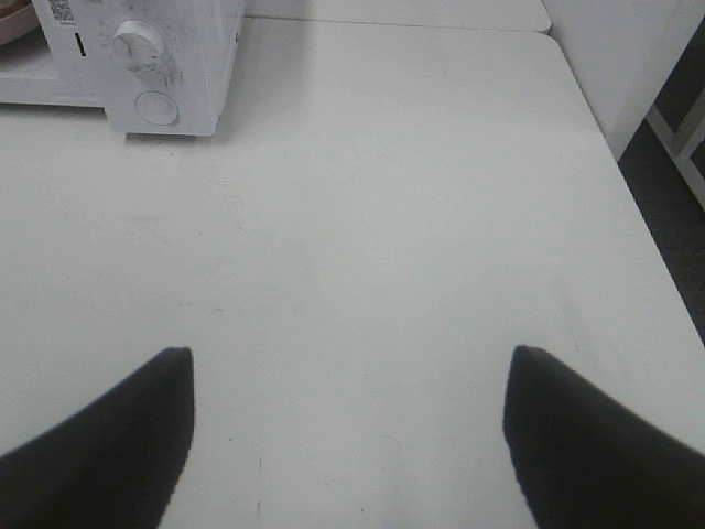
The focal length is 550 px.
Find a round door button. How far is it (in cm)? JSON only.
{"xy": [158, 109], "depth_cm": 48.2}
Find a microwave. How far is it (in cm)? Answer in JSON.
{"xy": [150, 61], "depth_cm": 42.8}
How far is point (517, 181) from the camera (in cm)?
51.6
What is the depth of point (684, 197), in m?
1.511
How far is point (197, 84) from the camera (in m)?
0.463
